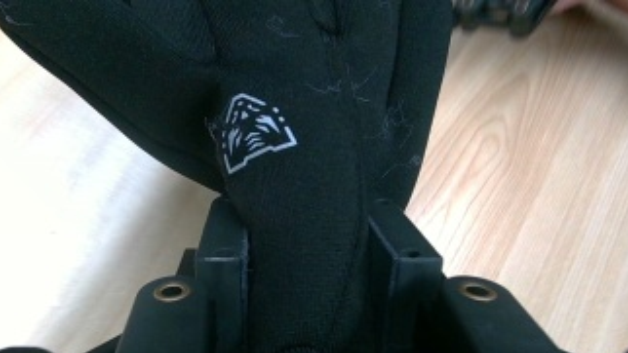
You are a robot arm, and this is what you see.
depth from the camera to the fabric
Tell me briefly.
Roughly 8.7 cm from the viewpoint.

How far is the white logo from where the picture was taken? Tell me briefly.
Maybe 9.3 cm.

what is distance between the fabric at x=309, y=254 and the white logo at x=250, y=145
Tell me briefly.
roughly 2.7 cm

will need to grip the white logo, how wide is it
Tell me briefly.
Best guess: 1.6 cm.

